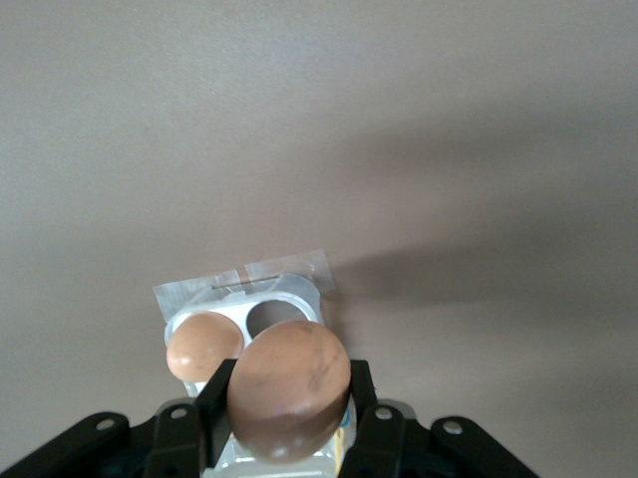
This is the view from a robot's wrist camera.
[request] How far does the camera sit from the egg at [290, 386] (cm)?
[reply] approx. 11.9 cm
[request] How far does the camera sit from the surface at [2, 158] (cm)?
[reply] approx. 26.0 cm
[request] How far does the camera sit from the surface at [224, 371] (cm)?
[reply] approx. 14.3 cm
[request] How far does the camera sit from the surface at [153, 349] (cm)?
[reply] approx. 30.0 cm
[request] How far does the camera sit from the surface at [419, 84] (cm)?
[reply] approx. 21.5 cm
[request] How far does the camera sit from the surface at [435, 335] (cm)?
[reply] approx. 26.7 cm
